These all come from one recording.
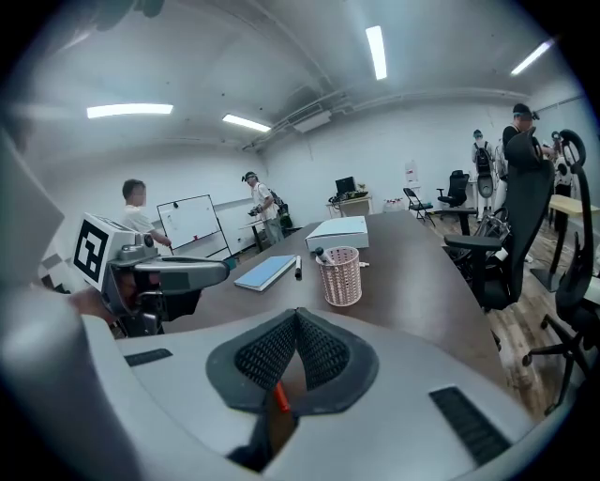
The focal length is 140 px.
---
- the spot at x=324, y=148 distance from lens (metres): 3.51
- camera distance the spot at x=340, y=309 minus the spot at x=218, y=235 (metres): -2.91
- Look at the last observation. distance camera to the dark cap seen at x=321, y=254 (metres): 0.24
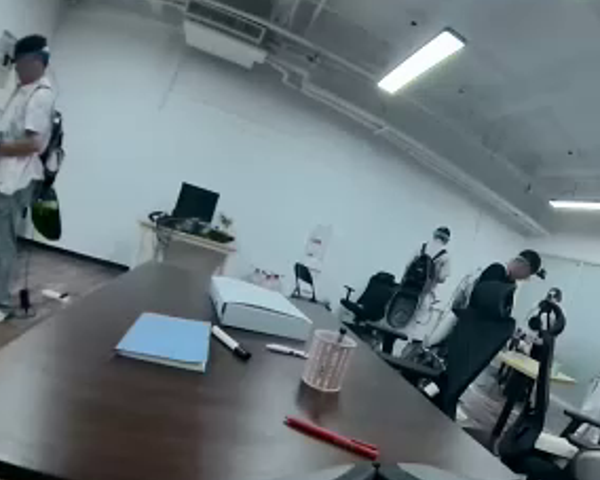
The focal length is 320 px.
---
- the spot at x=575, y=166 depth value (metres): 3.95
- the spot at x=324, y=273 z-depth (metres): 4.39
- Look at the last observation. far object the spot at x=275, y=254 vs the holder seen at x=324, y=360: spot at x=275, y=254
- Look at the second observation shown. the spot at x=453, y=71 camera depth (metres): 3.64
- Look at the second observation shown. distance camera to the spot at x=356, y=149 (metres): 4.45
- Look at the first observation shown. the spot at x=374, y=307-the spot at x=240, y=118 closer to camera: spot at x=374, y=307
